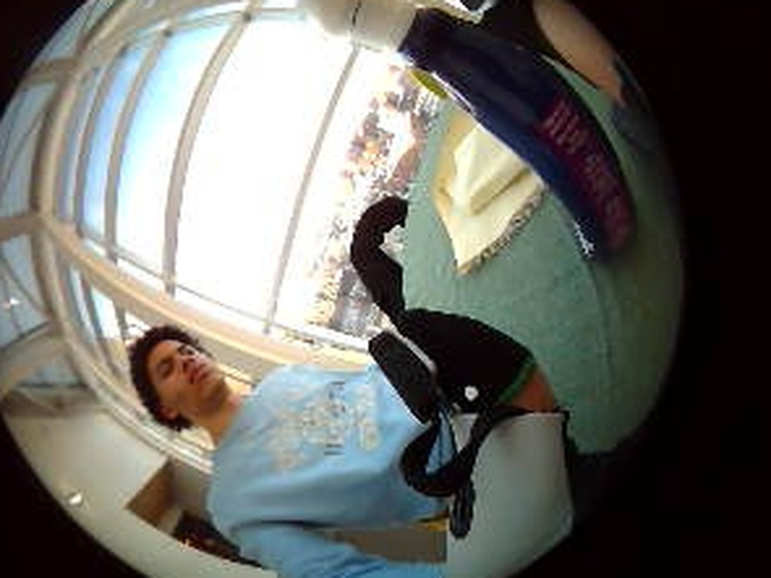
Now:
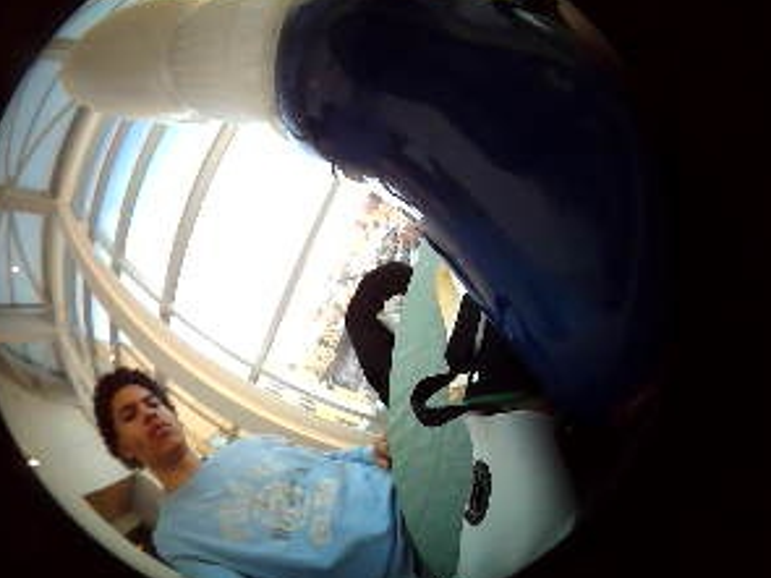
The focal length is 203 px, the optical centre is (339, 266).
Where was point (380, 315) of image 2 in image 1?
[382, 246]
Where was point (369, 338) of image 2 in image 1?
[375, 272]
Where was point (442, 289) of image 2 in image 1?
[441, 203]
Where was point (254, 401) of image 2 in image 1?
[271, 351]
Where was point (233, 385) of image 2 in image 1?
[249, 341]
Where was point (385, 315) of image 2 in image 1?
[387, 245]
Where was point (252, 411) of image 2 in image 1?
[270, 361]
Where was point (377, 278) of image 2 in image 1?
[377, 217]
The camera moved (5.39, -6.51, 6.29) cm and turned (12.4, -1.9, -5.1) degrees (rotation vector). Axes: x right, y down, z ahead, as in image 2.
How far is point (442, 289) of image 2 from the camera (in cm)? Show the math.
In image 1: (441, 203)
Lens distortion: too large to triangulate
Depth ≈ 34.0 cm
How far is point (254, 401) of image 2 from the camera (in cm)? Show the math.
In image 1: (271, 351)
Lens distortion: too large to triangulate
Depth ≈ 139.5 cm
